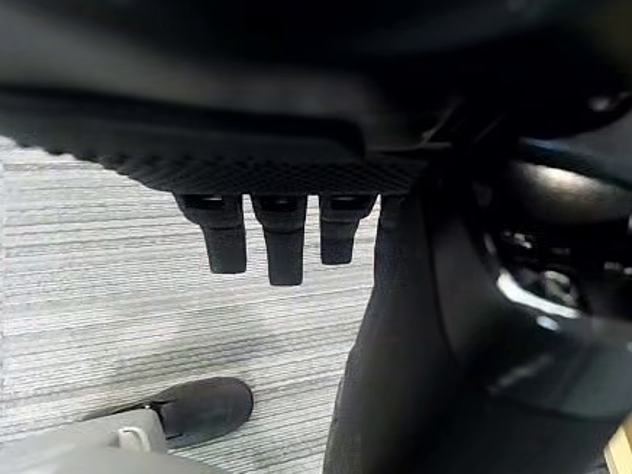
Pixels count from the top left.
[INFO] farther of the spot at (x=576, y=381) and the spot at (x=190, y=248): spot at (x=190, y=248)
[INFO] nearest to cam (the spot at (x=334, y=96)|the spot at (x=54, y=395)): spot at (x=334, y=96)
[INFO] the spot at (x=283, y=274) depth (from camera) (meters): 0.175
[INFO] the spot at (x=179, y=186) z distance from camera (meters): 0.088
[INFO] the spot at (x=154, y=377) camera range (meters): 0.524
